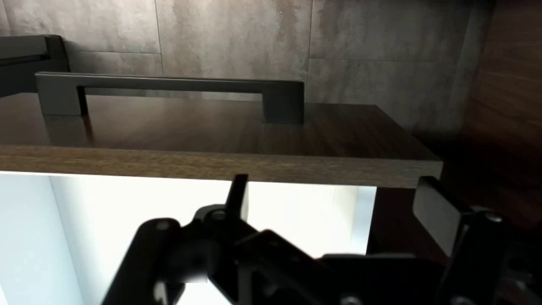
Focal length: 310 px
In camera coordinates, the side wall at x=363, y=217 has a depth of 25 cm.
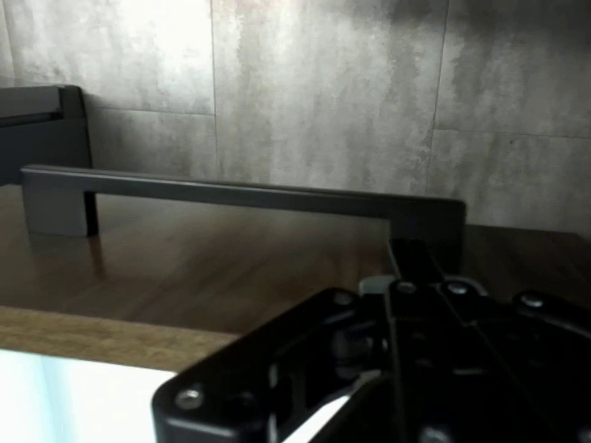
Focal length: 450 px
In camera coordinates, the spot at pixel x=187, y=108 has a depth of 98 cm.
